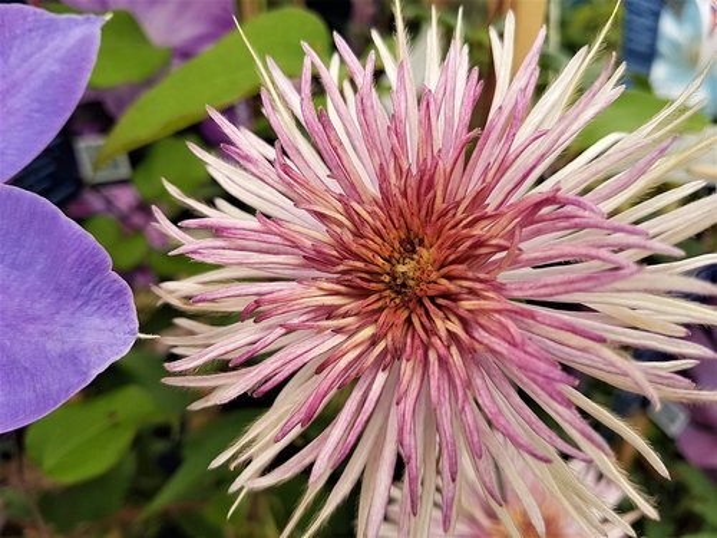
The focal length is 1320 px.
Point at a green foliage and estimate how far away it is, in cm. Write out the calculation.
Pixel: (215, 79)
Edge pixels: (98, 157), (316, 16)
Span in the image = √((316 - 98)² + (157 - 16)²) = 260 px
Real span ≈ 7.3 cm
Distance from the camera = focal length · real span / span in the image = 1320 · 7.3 / 260 = 37.1 cm
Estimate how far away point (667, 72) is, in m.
0.393
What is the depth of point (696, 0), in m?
0.369
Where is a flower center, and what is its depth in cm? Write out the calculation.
Pixel: (409, 271)
Edge pixels: (399, 300), (419, 240)
Span in the image = √((419 - 399)² + (300 - 240)²) = 63 px
Real span ≈ 1.5 cm
Distance from the camera = focal length · real span / span in the image = 1320 · 1.5 / 63 = 31.4 cm
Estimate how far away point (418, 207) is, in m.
0.307
